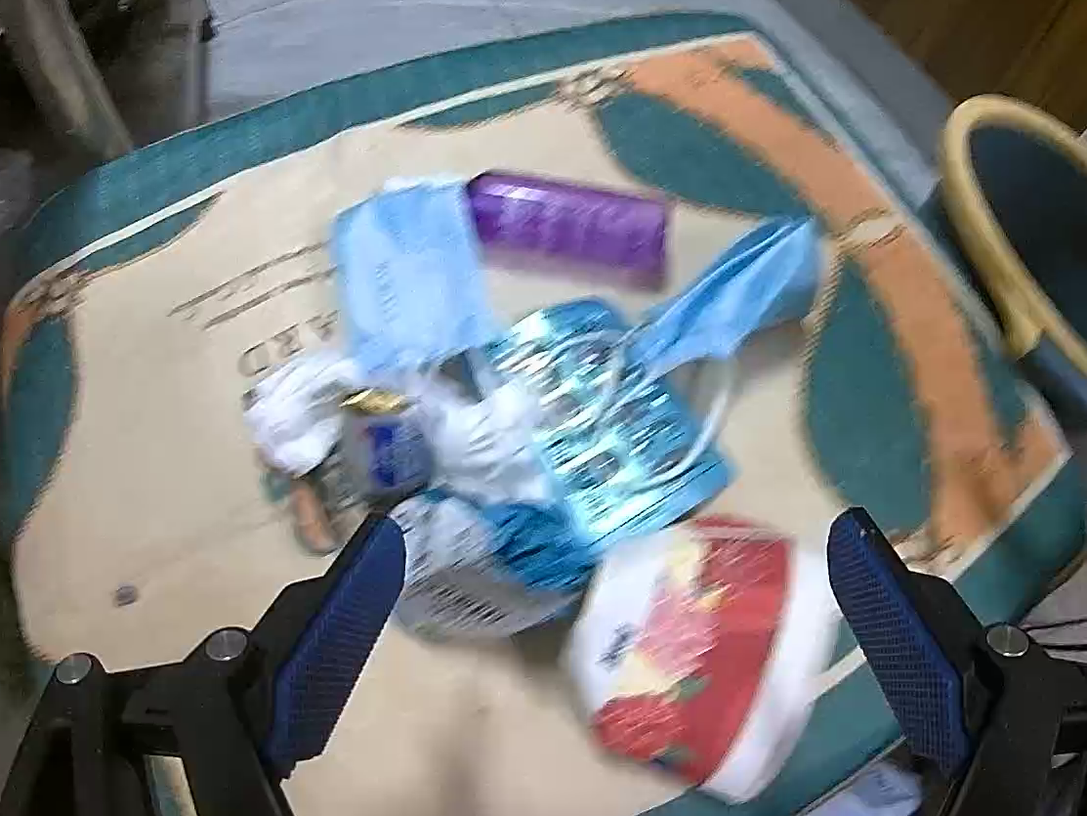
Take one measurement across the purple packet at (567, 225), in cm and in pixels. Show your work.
Real span ≈ 4.2 cm
Edges: (559, 276), (574, 181)
Span in the image = √((574 - 559)² + (276 - 181)²) = 96 px
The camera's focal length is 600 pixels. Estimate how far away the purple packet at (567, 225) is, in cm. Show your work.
Depth = focal length · real span / span in the image = 600 · 4.2 / 96 = 26.2 cm
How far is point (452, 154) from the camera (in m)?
0.28
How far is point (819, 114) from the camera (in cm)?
33.0
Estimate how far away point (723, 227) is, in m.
0.28
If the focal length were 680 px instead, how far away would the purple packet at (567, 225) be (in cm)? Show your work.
Depth = focal length · real span / span in the image = 680 · 4.2 / 96 = 29.8 cm
